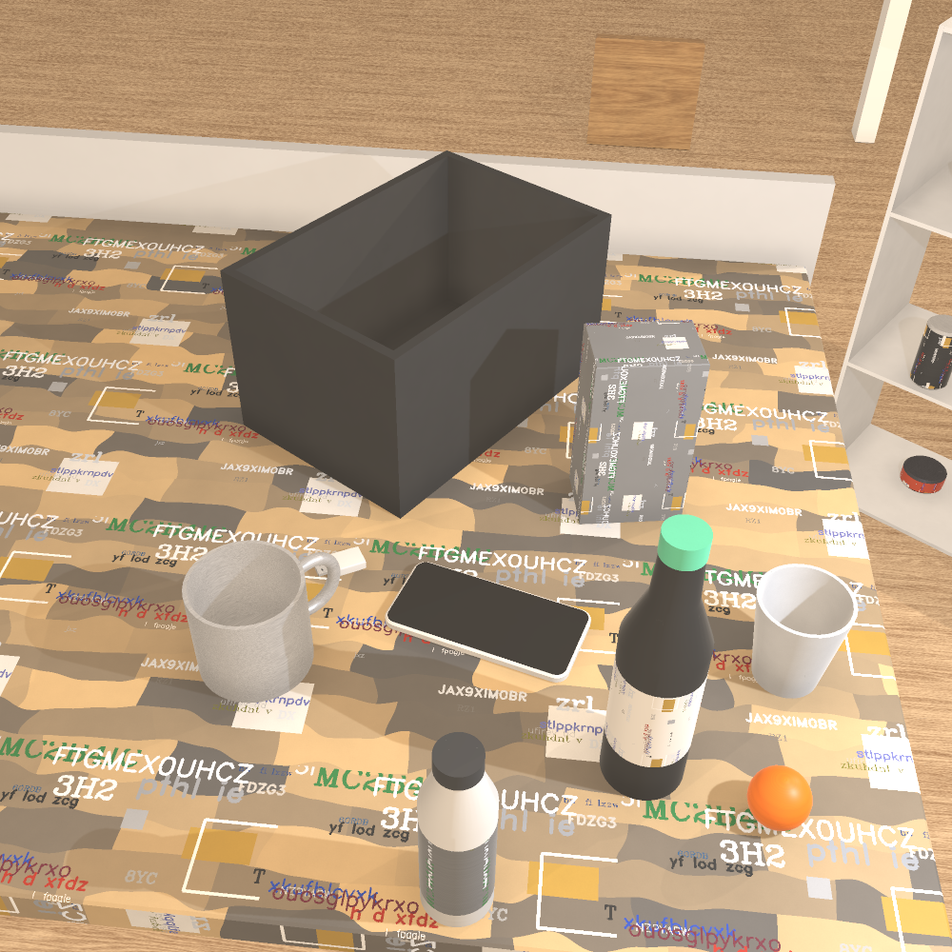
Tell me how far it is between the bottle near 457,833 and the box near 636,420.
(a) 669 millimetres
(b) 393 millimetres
b
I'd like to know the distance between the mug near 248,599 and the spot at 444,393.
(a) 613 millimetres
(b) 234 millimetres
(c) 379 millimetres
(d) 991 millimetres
b
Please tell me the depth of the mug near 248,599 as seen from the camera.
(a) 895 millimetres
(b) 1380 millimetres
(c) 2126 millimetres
a
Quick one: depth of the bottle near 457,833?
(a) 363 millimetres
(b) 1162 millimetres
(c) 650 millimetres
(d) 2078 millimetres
c
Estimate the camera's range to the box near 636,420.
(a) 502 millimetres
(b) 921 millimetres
b
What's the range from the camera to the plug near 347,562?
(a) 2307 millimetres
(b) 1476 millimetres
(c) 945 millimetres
c
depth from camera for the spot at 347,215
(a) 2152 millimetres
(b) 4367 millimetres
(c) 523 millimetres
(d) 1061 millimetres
d
